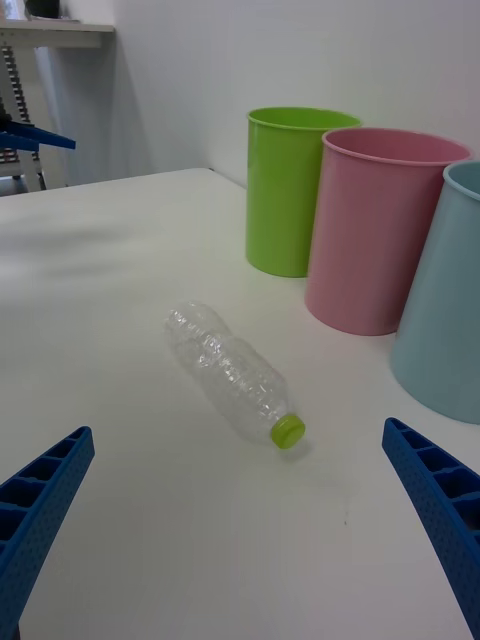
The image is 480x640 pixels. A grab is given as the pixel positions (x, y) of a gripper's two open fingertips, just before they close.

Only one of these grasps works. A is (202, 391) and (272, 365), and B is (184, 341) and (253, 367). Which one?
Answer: A

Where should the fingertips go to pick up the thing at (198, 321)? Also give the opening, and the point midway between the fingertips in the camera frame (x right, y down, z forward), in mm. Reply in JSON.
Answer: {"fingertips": [[193, 377], [238, 333]], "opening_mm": 89, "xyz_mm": [-20, 35, 445]}

